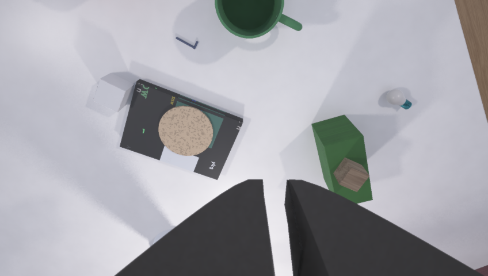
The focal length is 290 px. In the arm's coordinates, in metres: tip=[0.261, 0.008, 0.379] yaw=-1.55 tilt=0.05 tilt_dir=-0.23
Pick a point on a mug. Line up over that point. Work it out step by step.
Mug: at (252, 16)
Spot straight below the gripper: (250, 46)
Gap right in the picture ≈ 0.003 m
Gap up in the picture ≈ 0.041 m
Picture right, in the arm's axes = (cos(yaw), sin(yaw)) = (cos(-1.55), sin(-1.55)) = (0.021, -1.000)
Picture up, in the arm's axes = (-sin(yaw), cos(yaw)) = (1.000, 0.021)
Move = gap right · picture right + gap up · picture up = 0.003 · (0.021, -1.000) + 0.041 · (1.000, 0.021) = (0.041, -0.002) m
Goal = tip + move = (0.261, 0.008) + (0.041, -0.002) = (0.302, 0.006) m
Length of the move = √(0.041² + (-0.002)²) = 0.041 m
Already lined up (within 0.02 m)? 0.041 ≥ 0.02, so no
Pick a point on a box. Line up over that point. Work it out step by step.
Box: at (339, 146)
Spot straight below the gripper: (250, 46)
Gap right in the picture ≈ 0.128 m
Gap up in the picture ≈ -0.128 m
Picture right, in the arm's axes = (cos(yaw), sin(yaw)) = (cos(-1.55), sin(-1.55)) = (0.021, -1.000)
Picture up, in the arm's axes = (-sin(yaw), cos(yaw)) = (1.000, 0.021)
Move = gap right · picture right + gap up · picture up = 0.128 · (0.021, -1.000) + (-0.128) · (1.000, 0.021) = (-0.125, -0.131) m
Goal = tip + move = (0.261, 0.008) + (-0.125, -0.131) = (0.136, -0.123) m
Length of the move = √((-0.125)² + (-0.131)²) = 0.181 m
Already lined up (within 0.02 m)? 0.181 ≥ 0.02, so no
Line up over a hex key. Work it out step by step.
Hex key: at (187, 43)
Spot straight below the gripper: (250, 46)
Gap right in the picture ≈ -0.094 m
Gap up in the picture ≈ 0.003 m
Picture right, in the arm's axes = (cos(yaw), sin(yaw)) = (cos(-1.55), sin(-1.55)) = (0.021, -1.000)
Picture up, in the arm's axes = (-sin(yaw), cos(yaw)) = (1.000, 0.021)
Move = gap right · picture right + gap up · picture up = -0.094 · (0.021, -1.000) + 0.003 · (1.000, 0.021) = (0.001, 0.094) m
Goal = tip + move = (0.261, 0.008) + (0.001, 0.094) = (0.262, 0.102) m
Length of the move = √(0.001² + 0.094²) = 0.094 m
Already lined up (within 0.02 m)? 0.094 ≥ 0.02, so no
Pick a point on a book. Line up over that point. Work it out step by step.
Book: at (151, 142)
Spot straight below the gripper: (250, 46)
Gap right in the picture ≈ -0.166 m
Gap up in the picture ≈ -0.157 m
Picture right, in the arm's axes = (cos(yaw), sin(yaw)) = (cos(-1.55), sin(-1.55)) = (0.021, -1.000)
Picture up, in the arm's axes = (-sin(yaw), cos(yaw)) = (1.000, 0.021)
Move = gap right · picture right + gap up · picture up = -0.166 · (0.021, -1.000) + (-0.157) · (1.000, 0.021) = (-0.160, 0.163) m
Goal = tip + move = (0.261, 0.008) + (-0.160, 0.163) = (0.101, 0.171) m
Length of the move = √((-0.160)² + 0.163²) = 0.228 m
Already lined up (within 0.02 m)? 0.228 ≥ 0.02, so no
